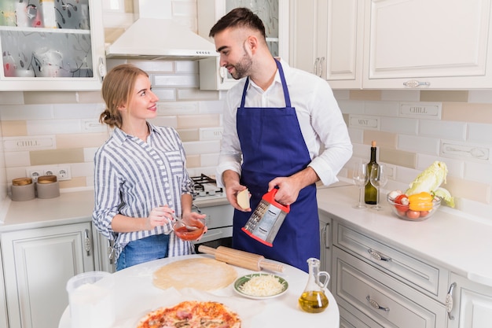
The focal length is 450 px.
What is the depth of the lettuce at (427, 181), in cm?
214.6
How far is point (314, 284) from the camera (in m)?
1.296
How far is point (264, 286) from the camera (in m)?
1.437
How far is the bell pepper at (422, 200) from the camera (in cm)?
203.7
